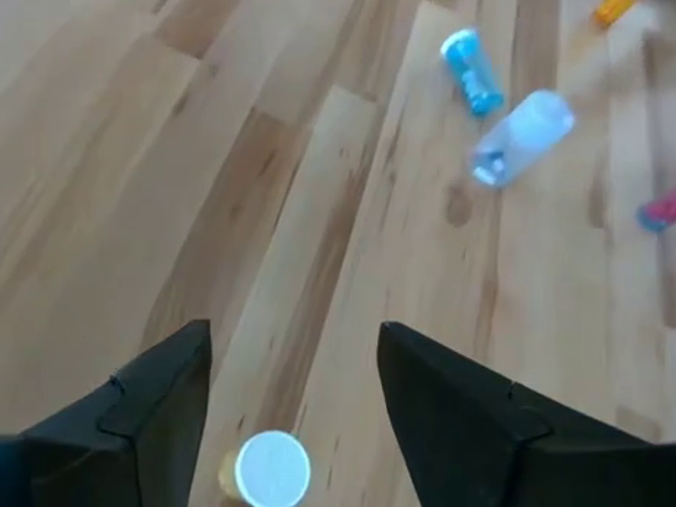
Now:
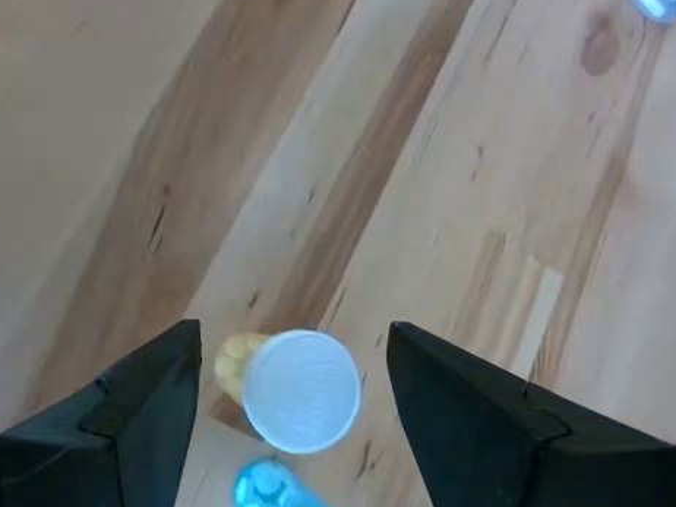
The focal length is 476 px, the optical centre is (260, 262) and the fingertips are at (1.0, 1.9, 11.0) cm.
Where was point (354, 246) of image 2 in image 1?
[309, 371]
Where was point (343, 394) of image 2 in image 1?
[301, 469]
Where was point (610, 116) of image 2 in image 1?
[477, 252]
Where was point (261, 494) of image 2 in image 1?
out of view
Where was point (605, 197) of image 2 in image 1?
[486, 311]
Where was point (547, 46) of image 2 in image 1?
[421, 212]
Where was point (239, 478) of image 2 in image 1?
out of view
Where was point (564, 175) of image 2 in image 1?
[452, 299]
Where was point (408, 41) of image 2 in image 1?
[326, 222]
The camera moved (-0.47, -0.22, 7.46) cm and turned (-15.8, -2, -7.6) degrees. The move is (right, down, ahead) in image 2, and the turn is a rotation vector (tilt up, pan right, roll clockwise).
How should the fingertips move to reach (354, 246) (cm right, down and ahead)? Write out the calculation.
Match in image 1: (309, 371)
Lens distortion: small
Without the rotation = (309, 371) rotated by (15.8, 2, 7.6) degrees = (318, 245)
Disparity in x = 318 − 354 = -36 px
Pixels from centre = 318 − 260 = 58 px
Depth = (focal length × move right − pixels from centre × move ahead) / disparity = (476 × (-0.47) − 58 × 7.46) / (-36) = (-223.72 − 432.68) / (-36) = -656.4 / (-36) = 18.2 cm
Right of the camera = (x − centre x) × depth / focal length = (354 − 260) × 18.2 / 476 = 3.6 cm
Down from the camera = (y − centre y) × depth / focal length = (246 − 262) × 18.2 / 476 = -0.6 cm
From the fingertips = (right, down, depth) − fingertips = (3.6, -0.6, 18.2) − (1.0, 1.9, 11.0) = (2.6, -2.5, 7.2) cm
Between the fingers? no
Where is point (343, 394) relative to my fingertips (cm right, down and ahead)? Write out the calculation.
Match in image 1: (301, 469)
Lens distortion: small
Without the rotation = (301, 469) rotated by (15.8, 2, 7.6) degrees = (297, 331)
Disparity in y = 331 − 394 = -63 px
Pixels from centre = 331 − 262 = 69 px
Depth = (focal length × move down − pixels from centre × move ahead) / disparity = (476 × (-0.22) − 69 × 7.46) / (-63) = (-104.72 − 514.74) / (-63) = -619.46 / (-63) = 9.8 cm
Right of the camera = (x − centre x) × depth / focal length = (343 − 260) × 9.8 / 476 = 1.7 cm
Down from the camera = (y − centre y) × depth / focal length = (394 − 262) × 9.8 / 476 = 2.7 cm
From the fingertips = (right, down, depth) − fingertips = (1.7, 2.7, 9.8) − (1.0, 1.9, 11.0) = (0.7, 0.8, -1.2) cm
Between the fingers? yes
